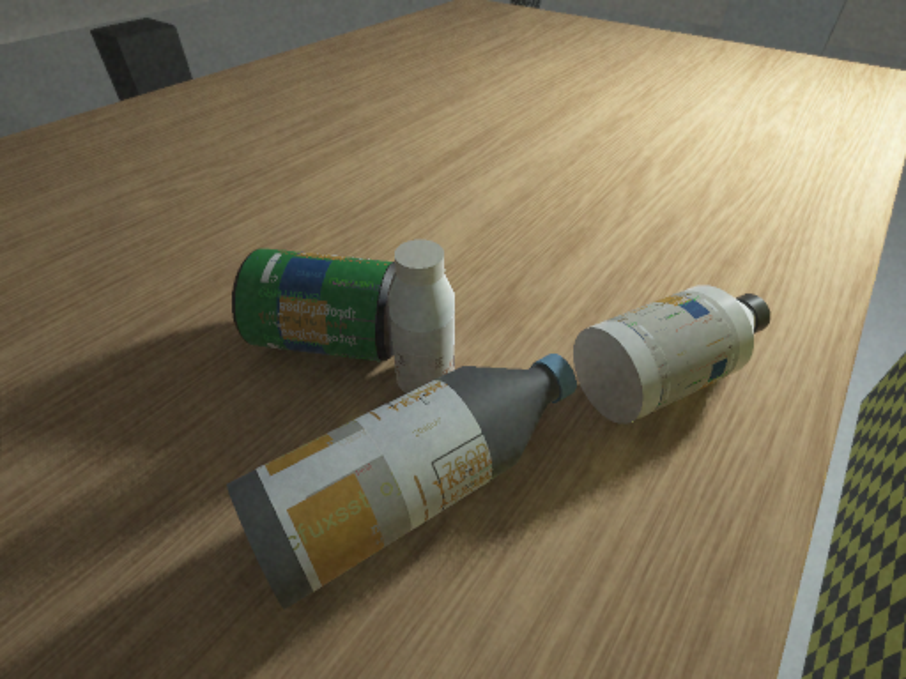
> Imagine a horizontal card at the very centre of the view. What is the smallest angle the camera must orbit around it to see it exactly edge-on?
44°
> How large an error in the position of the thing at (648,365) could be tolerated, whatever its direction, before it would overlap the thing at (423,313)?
8.4 cm
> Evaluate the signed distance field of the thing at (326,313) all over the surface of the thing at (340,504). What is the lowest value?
5.3 cm
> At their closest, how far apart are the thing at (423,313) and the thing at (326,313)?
0.5 cm
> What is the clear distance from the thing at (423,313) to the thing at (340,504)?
1.9 cm
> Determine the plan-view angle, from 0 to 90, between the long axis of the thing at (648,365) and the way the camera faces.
62°
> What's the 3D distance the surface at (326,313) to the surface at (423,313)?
7.6 cm
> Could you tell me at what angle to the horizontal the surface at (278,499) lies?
7°
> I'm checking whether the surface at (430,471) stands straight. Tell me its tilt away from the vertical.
41°
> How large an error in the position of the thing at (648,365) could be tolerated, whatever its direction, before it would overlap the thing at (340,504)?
2.4 cm
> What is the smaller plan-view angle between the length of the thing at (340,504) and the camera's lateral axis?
34°
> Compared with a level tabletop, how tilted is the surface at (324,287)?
29°
